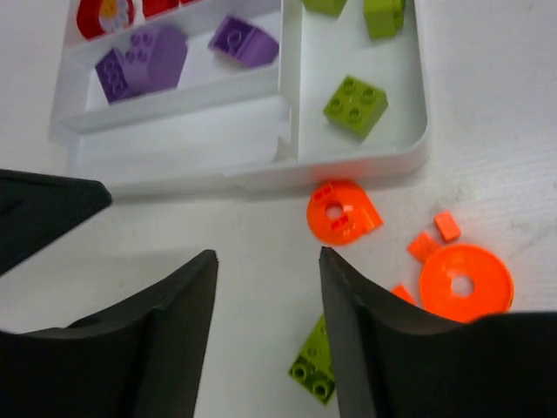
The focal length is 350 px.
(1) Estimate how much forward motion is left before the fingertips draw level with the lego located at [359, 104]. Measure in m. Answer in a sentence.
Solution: Depth-wise, along the approach, the lego located at [359, 104] lies in front of the fingers by 0.124 metres.
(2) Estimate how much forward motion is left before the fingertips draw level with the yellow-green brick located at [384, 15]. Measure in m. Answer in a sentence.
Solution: Depth-wise, along the approach, the yellow-green brick located at [384, 15] lies in front of the fingers by 0.170 metres.
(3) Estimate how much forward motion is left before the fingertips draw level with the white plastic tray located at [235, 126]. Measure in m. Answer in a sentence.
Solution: Depth-wise, along the approach, the white plastic tray located at [235, 126] lies in front of the fingers by 0.163 metres.
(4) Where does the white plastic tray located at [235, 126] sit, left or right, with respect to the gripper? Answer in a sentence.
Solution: Aligning the TCP with the white plastic tray located at [235, 126] requires a shift to the left.
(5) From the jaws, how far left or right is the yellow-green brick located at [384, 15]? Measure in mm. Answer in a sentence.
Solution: The left/right displacement of the yellow-green brick located at [384, 15] relative to the tool tip is 77 millimetres right.
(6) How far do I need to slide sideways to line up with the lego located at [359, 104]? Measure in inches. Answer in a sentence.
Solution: The side offset from the fingertips to the lego located at [359, 104] works out to 2.3 inches right.
